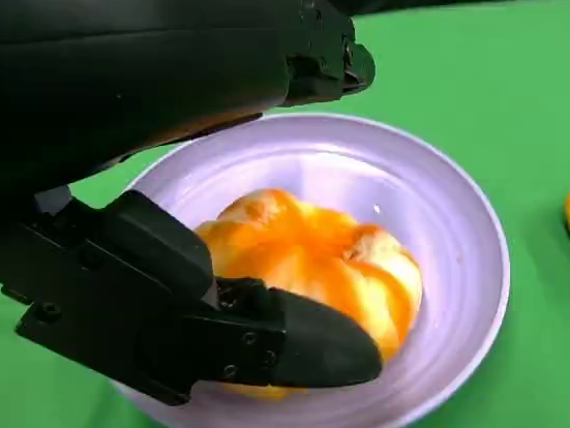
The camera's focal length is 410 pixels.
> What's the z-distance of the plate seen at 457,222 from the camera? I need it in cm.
21.3 centimeters, roughly.
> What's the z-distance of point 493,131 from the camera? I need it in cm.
29.7 centimeters, roughly.
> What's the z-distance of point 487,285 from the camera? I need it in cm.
18.0 centimeters, roughly.
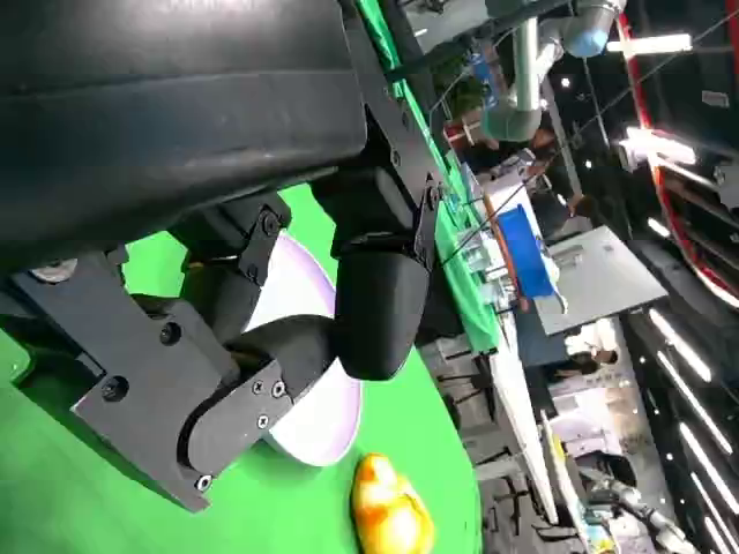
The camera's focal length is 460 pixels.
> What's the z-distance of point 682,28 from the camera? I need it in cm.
429.2 centimeters, roughly.
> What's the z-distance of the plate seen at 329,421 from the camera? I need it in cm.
39.8 centimeters, roughly.
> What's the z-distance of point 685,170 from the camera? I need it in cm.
500.8 centimeters, roughly.
